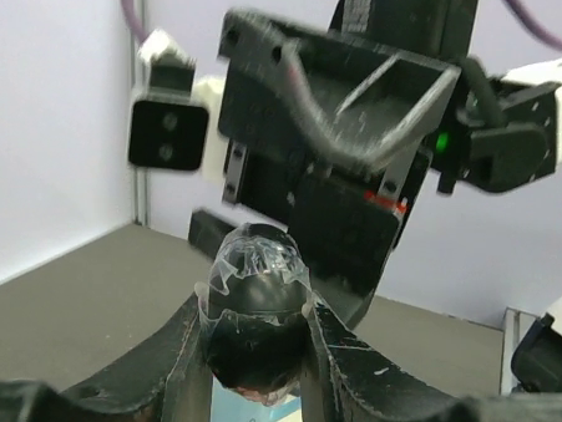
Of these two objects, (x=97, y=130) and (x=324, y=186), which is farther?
(x=97, y=130)

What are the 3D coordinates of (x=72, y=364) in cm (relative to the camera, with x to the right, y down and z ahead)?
(-25.5, 18.8, 57.1)

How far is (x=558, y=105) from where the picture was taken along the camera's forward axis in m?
0.30

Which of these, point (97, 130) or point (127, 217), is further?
point (127, 217)

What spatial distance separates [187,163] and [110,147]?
73.1 cm

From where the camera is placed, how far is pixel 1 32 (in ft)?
2.24

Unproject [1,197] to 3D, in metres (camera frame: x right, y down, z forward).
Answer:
(-0.437, -0.022, 0.736)

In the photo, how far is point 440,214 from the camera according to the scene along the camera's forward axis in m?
0.80

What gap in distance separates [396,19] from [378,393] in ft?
0.76

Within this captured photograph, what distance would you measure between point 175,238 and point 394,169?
2.569 ft

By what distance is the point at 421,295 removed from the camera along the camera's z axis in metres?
0.85

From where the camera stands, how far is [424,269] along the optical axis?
833 mm

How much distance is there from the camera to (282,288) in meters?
0.11

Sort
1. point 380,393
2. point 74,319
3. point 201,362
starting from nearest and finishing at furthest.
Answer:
point 380,393 < point 201,362 < point 74,319

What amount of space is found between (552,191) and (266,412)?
53.4 centimetres

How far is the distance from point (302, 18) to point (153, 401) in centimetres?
80.5

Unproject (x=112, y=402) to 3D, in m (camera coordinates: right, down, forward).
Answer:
(-0.024, 0.027, 0.067)

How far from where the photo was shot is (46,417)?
3.6 centimetres

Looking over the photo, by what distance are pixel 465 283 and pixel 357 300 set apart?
0.66 meters

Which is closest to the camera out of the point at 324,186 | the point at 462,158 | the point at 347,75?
the point at 347,75

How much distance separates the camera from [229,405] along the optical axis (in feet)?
1.40

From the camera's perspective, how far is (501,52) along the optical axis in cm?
69.9

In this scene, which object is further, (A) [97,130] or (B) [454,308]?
(A) [97,130]
